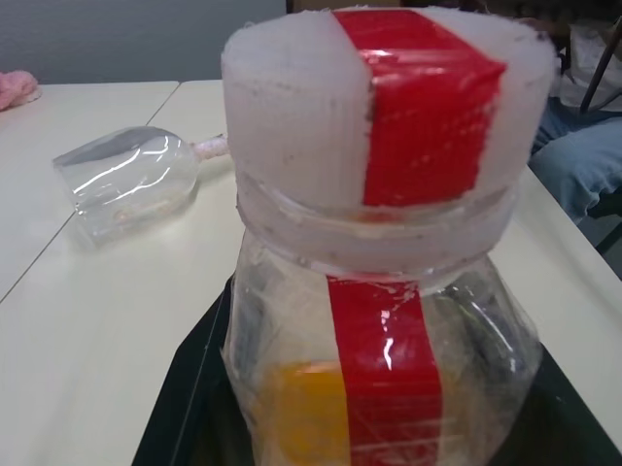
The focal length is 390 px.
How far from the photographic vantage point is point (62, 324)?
22.8 centimetres

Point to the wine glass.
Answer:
(132, 180)

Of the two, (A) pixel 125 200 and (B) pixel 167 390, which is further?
(A) pixel 125 200

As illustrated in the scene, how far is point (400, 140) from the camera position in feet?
0.28

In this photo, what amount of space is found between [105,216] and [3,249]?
8.9 cm

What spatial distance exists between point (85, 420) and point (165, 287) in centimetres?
8.8

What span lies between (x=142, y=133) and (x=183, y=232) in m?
0.08

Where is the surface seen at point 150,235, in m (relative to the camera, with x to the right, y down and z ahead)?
(-0.123, 0.001, 0.292)

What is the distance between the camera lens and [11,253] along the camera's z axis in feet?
0.92

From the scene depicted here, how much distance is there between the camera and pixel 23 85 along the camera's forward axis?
1.717ft

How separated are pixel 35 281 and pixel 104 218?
0.06m

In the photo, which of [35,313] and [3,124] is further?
[3,124]

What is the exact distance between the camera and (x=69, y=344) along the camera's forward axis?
0.22 meters

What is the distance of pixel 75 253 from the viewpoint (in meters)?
0.28

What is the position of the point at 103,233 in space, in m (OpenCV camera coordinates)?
(-0.157, -0.001, 0.289)

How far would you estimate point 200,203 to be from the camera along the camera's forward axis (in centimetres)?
32.0

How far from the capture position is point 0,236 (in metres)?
0.30

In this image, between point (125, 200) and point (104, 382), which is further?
point (125, 200)
